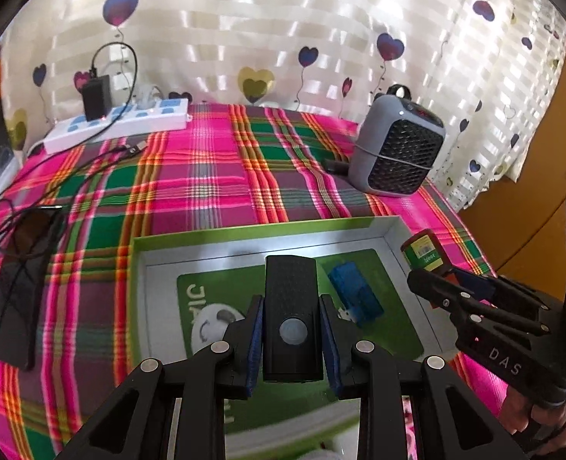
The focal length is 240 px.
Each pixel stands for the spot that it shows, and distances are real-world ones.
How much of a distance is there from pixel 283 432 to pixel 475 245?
38.6cm

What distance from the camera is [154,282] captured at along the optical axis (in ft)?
0.505

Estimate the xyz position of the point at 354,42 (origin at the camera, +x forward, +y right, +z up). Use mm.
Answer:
(337, 135, 369)

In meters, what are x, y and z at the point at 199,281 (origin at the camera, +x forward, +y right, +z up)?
(0.164, -0.062, -0.038)

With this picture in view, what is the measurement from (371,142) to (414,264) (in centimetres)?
15.1

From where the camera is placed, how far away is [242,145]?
303 millimetres

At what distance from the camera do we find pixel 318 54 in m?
0.345

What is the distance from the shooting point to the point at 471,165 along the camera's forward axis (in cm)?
62.3

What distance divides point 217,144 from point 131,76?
23.7 centimetres

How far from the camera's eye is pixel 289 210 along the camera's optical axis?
0.237m

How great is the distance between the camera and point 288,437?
104 mm

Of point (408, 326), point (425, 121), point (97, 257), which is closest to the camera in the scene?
point (97, 257)

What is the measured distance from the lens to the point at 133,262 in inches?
5.13

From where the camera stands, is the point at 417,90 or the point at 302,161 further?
the point at 417,90

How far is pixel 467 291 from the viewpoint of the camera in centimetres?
10.9

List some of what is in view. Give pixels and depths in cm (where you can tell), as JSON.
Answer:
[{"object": "bottle", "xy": [424, 251], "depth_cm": 14.6}, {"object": "white power strip", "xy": [117, 124], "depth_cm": 25.3}, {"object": "black phone", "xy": [22, 279]}, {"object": "open green-rimmed box", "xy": [251, 233], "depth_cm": 17.1}]

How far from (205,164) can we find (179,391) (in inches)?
9.57

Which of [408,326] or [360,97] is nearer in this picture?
[408,326]
